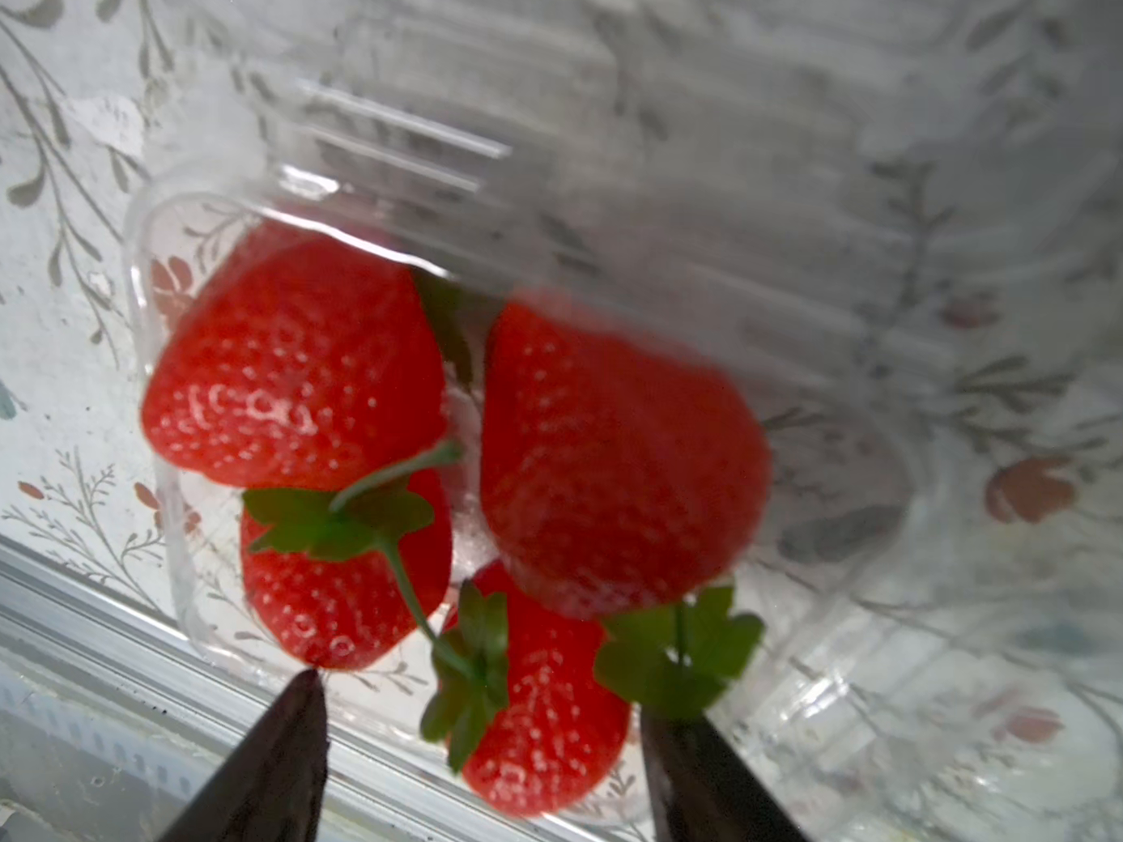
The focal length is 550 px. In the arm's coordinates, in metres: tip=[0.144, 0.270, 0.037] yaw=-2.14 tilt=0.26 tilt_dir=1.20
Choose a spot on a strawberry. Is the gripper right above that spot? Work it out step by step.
Strawberry: pixel (295, 392)
Spot straight below the gripper: (492, 702)
Error right in the picture ≈ -0.029 m
Error up in the picture ≈ 0.054 m
Picture right, in the arm's axes = (cos(yaw), sin(yaw)) = (cos(-2.14), sin(-2.14)) = (-0.539, -0.842)
Picture up, in the arm's axes = (-sin(yaw), cos(yaw)) = (0.842, -0.539)
Move = error right * picture right + error up * picture up = -0.029 * (-0.539, -0.842) + 0.054 * (0.842, -0.539) = (0.061, -0.005) m
Goal = tip + move = (0.144, 0.270) + (0.061, -0.005) = (0.205, 0.265) m
Length of the move = sqrt(0.061^2 + (-0.005)^2) = 0.061 m
Lined up (within 0.02 m)? 0.061 >= 0.02, so no
